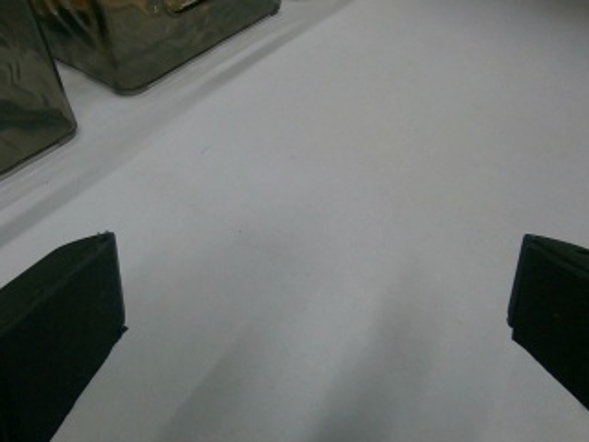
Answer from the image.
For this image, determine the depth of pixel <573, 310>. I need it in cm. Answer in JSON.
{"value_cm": 7.0}

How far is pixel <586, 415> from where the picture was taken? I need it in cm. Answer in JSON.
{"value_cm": 13.1}

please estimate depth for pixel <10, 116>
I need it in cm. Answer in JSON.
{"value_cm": 15.5}

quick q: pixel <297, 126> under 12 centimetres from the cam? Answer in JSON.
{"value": false}

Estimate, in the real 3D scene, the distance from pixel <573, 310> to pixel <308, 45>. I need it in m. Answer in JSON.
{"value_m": 0.238}

